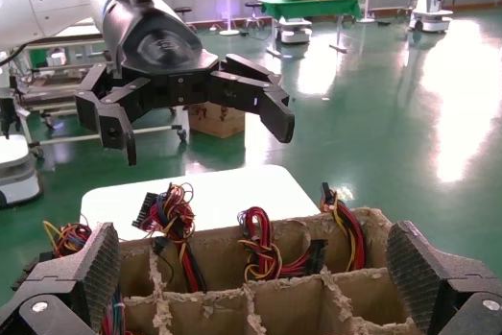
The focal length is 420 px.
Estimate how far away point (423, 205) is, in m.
2.563
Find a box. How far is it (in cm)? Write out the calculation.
Location: (216, 120)
Opposite edges: (189, 114), (244, 127)
Apparent size = sqrt((244 - 189)^2 + (127 - 114)^2) = 57 px
Real size ≈ 47.4 cm
Depth = focal length * real size / apparent size = 420 * 47.4 / 57 = 349.3 cm
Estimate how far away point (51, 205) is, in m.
2.646
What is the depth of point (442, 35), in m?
6.295
